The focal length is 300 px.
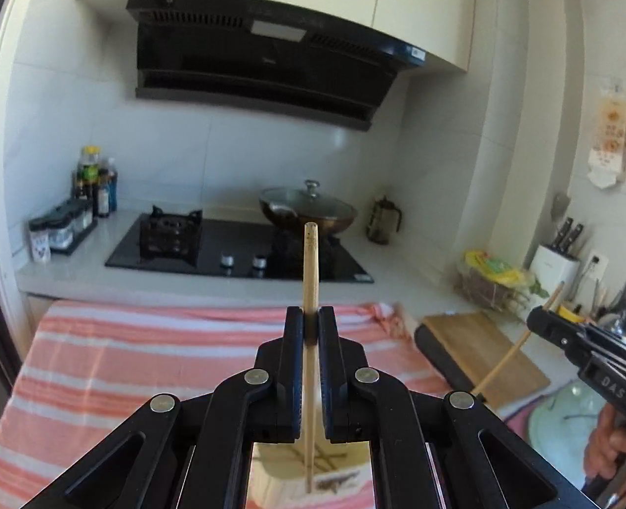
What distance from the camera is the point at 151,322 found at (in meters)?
0.572

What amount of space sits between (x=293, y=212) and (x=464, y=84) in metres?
0.728

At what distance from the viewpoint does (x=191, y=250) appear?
0.823 m

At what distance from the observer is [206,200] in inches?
44.11

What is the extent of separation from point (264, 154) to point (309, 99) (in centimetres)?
27.5

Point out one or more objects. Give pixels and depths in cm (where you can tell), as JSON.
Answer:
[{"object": "black hob", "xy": [236, 253]}, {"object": "cream utensil holder", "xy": [296, 489], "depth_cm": 26.1}, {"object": "wooden chopstick", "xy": [310, 266], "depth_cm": 14.3}, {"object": "lidded wok", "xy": [308, 207], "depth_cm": 86.4}, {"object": "red-and-white striped cloth", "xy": [136, 355], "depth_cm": 48.7}]

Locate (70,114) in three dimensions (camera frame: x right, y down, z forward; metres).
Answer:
(-0.765, -0.431, 0.658)

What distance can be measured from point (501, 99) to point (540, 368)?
0.801 metres

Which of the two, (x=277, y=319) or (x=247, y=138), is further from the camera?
(x=247, y=138)

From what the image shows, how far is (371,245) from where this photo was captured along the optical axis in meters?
1.203

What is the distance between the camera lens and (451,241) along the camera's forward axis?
3.003 ft

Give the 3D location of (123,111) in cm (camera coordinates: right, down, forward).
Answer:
(-70.0, -51.9, 87.4)

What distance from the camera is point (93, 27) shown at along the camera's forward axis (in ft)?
1.909

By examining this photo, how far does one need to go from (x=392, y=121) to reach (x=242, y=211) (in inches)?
29.08

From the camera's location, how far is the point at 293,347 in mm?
93

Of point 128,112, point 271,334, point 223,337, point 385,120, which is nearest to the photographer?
point 223,337

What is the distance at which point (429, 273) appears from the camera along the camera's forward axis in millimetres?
1011

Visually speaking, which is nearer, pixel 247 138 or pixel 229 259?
pixel 229 259
